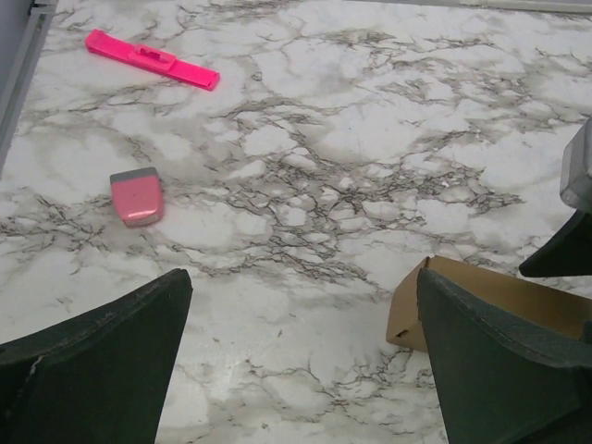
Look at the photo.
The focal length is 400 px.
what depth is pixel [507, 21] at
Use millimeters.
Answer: approximately 566 mm
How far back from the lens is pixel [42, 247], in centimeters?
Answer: approximately 38.2 cm
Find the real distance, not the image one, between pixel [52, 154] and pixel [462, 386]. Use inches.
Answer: approximately 17.8 in
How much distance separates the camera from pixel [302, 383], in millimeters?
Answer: approximately 339 mm
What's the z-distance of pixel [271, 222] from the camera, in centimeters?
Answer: approximately 40.4 cm
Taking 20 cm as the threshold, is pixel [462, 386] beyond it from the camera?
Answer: nope
